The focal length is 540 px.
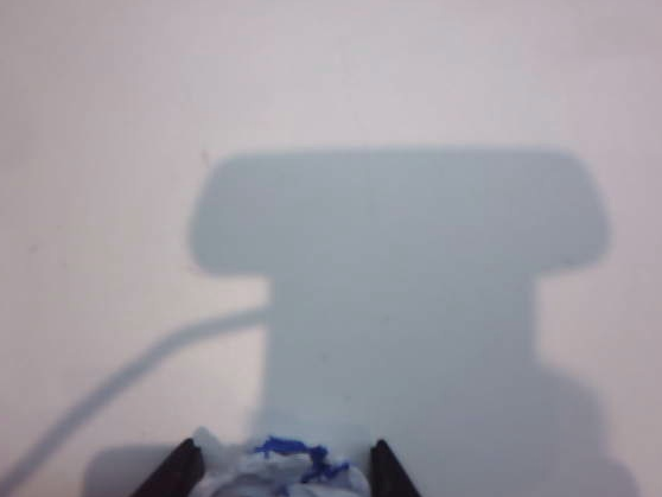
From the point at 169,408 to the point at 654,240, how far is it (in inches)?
4.04

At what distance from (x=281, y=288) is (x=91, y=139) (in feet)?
0.168

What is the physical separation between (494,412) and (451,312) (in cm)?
2.1

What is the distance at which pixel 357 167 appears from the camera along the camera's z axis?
0.364 ft

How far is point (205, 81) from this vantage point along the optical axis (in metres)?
0.114

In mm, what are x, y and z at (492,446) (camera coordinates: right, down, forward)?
(32, 39, 105)

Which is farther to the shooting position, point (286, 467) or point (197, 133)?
point (197, 133)

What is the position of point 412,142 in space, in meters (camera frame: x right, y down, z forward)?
(0.017, -0.022, 0.111)

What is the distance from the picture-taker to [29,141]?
11.6cm

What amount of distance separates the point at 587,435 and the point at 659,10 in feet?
0.286

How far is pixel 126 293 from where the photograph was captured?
11.2 centimetres

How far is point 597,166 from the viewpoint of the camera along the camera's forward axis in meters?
0.108

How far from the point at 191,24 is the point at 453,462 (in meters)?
0.105

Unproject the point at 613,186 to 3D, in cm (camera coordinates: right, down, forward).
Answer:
(5.7, -1.2, 10.8)

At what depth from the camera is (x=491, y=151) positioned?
11.0 centimetres

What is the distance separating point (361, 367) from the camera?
10.8 cm

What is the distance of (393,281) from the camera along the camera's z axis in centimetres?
10.9

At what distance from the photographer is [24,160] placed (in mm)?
115
